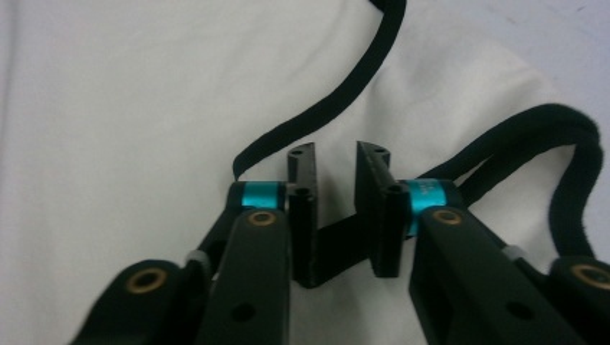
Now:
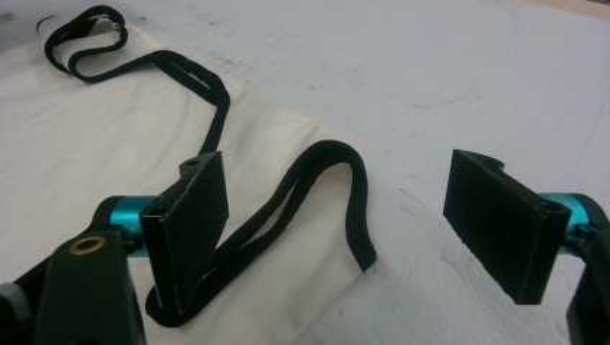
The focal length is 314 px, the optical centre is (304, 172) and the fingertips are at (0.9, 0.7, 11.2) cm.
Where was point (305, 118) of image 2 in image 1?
[519, 61]
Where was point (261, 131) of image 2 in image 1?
[455, 63]
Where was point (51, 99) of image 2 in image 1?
out of view
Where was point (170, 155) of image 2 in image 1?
[319, 62]
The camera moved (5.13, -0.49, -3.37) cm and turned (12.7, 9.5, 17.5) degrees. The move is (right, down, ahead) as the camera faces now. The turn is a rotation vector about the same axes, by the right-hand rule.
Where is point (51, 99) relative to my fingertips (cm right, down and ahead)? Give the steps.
In image 1: out of view, so can't triangulate
Estimated depth ≈ 22.8 cm
Right of the camera ≈ -18.6 cm
Down from the camera ≈ -5.3 cm
From the fingertips = (right, down, depth) − fingertips = (-18.6, -5.3, 22.8) − (0.9, 0.7, 11.2) = (-19.5, -6.0, 11.6) cm
Is that point where the fingertips would close? no
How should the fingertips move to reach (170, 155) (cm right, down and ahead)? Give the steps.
In image 1: (319, 62)
Lens distortion: small
With the camera's turn undone = (319, 62) rotated by (-12.7, -9.5, -17.5) degrees = (246, 142)
Disparity in x = 246 − 170 = 76 px
Pixels from centre = 246 − 304 = -58 px
Depth = (focal length × move right − pixels from centre × move ahead) ÷ disparity = (314 × 5.13 − (-58) × (-3.37)) ÷ 76 = (1610.82 − 195.46) ÷ 76 = 1415.36 ÷ 76 = 18.6 cm
Right of the camera = (x − centre x) × depth ÷ focal length = (170 − 304) × 18.6 ÷ 314 = -7.9 cm
Down from the camera = (y − centre y) × depth ÷ focal length = (155 − 172) × 18.6 ÷ 314 = -1.0 cm
From the fingertips = (right, down, depth) − fingertips = (-7.9, -1.0, 18.6) − (0.9, 0.7, 11.2) = (-8.8, -1.7, 7.4) cm
Is that point where the fingertips would close? no
